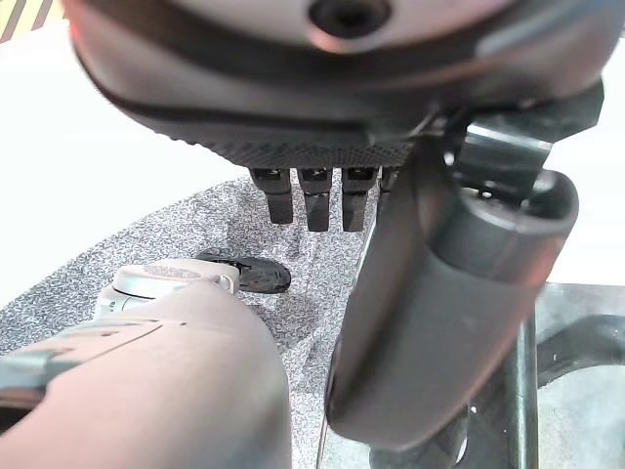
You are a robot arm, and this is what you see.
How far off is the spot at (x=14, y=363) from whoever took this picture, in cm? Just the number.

12.7

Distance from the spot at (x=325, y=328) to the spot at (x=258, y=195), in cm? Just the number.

32.5

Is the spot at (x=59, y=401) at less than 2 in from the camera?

No

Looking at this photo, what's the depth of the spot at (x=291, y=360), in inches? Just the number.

24.9

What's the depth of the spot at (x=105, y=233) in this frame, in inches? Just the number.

22.8

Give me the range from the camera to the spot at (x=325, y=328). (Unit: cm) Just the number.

65.4

